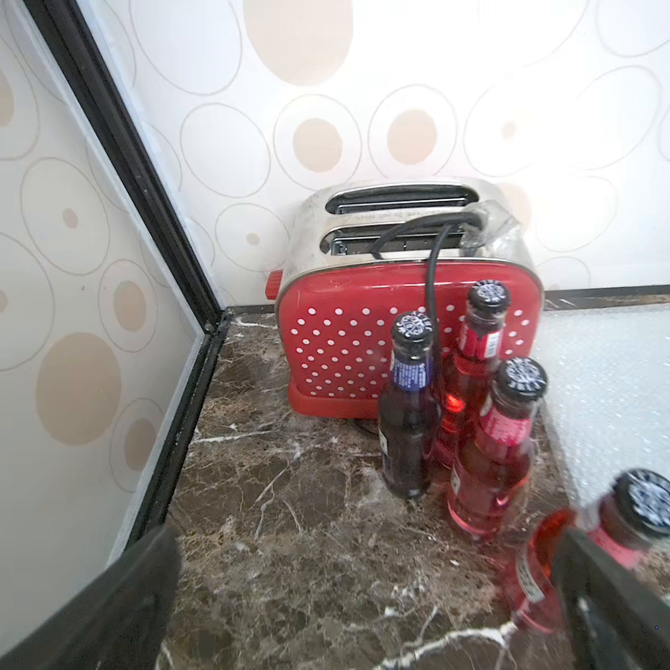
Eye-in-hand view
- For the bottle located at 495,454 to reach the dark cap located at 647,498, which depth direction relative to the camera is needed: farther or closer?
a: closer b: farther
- a
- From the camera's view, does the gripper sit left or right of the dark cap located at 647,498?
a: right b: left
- b
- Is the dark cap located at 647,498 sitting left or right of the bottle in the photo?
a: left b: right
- b
